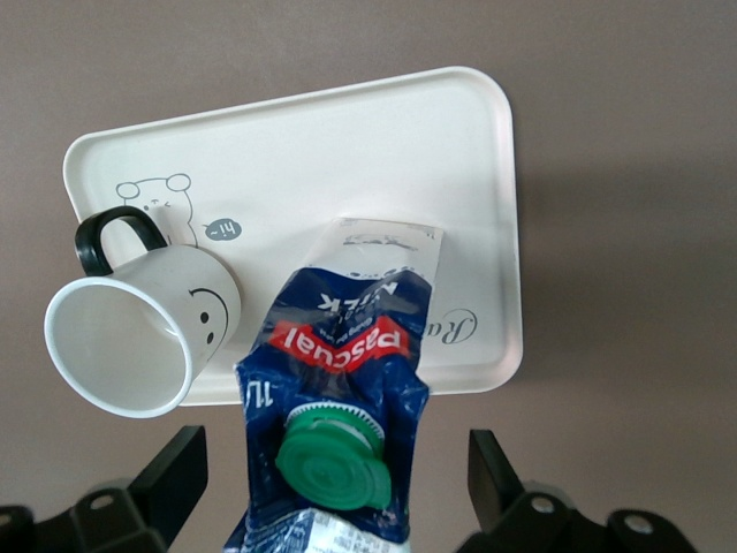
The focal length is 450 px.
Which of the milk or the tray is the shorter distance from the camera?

milk

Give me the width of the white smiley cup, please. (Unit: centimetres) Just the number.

8.7

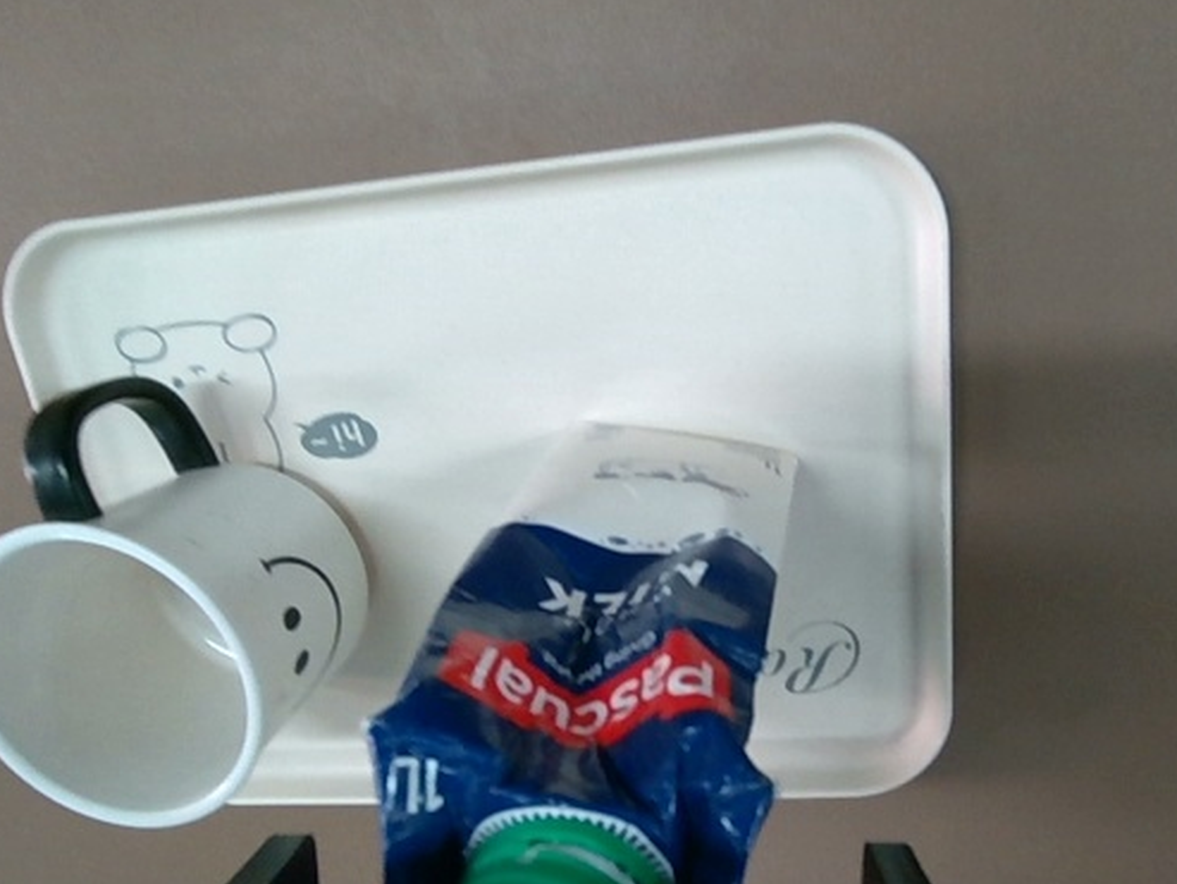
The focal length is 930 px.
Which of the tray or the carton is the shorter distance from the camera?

carton

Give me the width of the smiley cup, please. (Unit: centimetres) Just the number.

8.7

